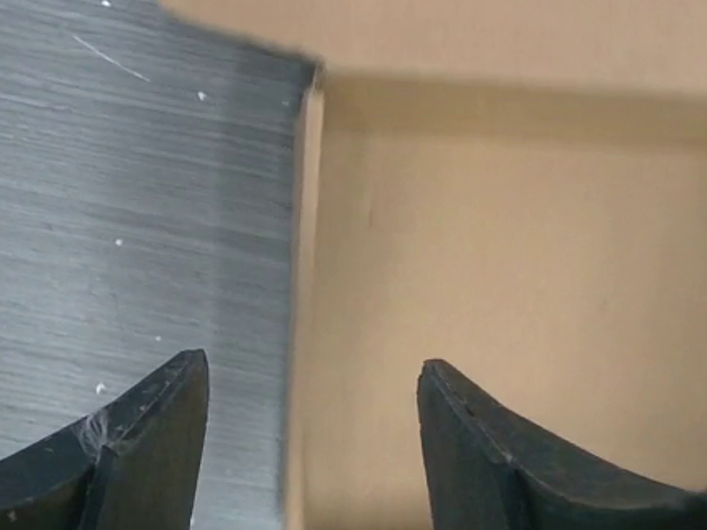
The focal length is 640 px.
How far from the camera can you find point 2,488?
0.07 m

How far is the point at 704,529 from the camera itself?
0.04 metres

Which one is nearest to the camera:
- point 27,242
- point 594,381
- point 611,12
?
point 611,12

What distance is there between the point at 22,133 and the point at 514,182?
215mm

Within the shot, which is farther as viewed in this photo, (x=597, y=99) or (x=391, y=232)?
(x=391, y=232)

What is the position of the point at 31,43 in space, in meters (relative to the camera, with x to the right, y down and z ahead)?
(-0.137, -0.094, 0.268)

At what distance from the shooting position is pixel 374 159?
283 mm

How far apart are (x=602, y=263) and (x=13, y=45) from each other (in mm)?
275

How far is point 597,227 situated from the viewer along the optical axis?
0.30 metres

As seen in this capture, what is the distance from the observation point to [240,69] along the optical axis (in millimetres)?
279

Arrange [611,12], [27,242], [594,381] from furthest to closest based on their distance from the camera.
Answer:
[594,381] → [27,242] → [611,12]

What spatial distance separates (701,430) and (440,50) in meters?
0.22

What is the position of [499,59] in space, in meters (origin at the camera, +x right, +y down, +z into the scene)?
(0.052, -0.074, 0.238)

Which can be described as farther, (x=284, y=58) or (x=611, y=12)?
(x=284, y=58)

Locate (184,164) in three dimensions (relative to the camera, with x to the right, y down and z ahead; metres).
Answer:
(-0.074, -0.043, 0.277)

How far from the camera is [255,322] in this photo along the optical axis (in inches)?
11.15

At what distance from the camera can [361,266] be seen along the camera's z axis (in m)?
0.28

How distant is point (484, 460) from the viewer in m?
0.09

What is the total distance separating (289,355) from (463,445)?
190 millimetres

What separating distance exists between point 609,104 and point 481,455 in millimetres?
205

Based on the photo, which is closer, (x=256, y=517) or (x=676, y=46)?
(x=676, y=46)

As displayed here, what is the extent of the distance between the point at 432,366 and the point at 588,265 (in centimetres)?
18.6

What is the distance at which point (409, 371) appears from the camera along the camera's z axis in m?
0.29
